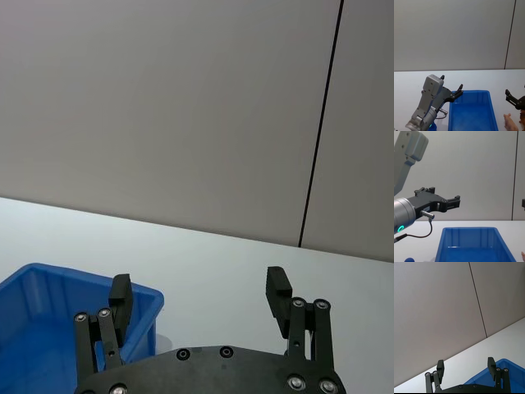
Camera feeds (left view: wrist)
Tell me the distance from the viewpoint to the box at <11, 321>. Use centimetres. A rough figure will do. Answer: It's about 36 cm away.
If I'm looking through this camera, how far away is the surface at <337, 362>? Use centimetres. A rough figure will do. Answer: About 36 cm.
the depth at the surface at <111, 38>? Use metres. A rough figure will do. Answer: I'd estimate 0.54 m.
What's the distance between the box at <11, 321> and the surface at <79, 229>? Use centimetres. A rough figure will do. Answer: My estimate is 26 cm.
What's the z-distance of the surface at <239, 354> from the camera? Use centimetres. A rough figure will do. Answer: Depth: 10 cm.
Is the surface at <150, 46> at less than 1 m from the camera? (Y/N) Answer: Y
